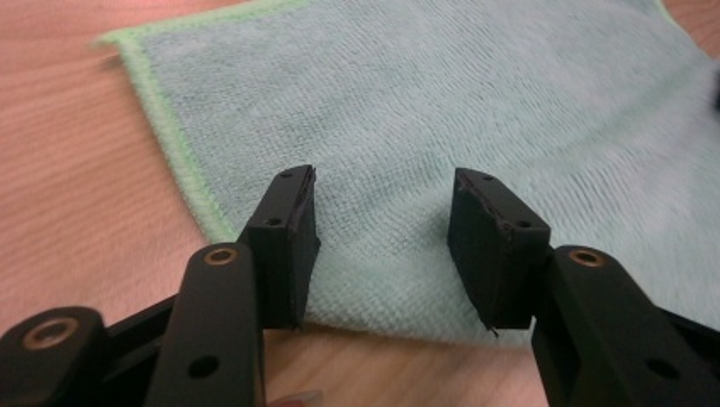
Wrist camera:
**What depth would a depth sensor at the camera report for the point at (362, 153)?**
Its depth is about 10.9 cm.

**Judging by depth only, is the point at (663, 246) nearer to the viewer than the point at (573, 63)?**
yep

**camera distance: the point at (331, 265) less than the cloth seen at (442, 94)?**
yep

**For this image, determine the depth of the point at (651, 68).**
17.0 cm, roughly.

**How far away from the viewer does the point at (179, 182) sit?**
Estimated at 10.5 cm.

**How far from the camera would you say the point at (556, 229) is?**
About 11.3 cm from the camera.

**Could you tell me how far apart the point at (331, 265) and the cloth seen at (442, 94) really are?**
approx 7.6 cm

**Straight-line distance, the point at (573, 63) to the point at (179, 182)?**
Best guess: 16.8 cm.

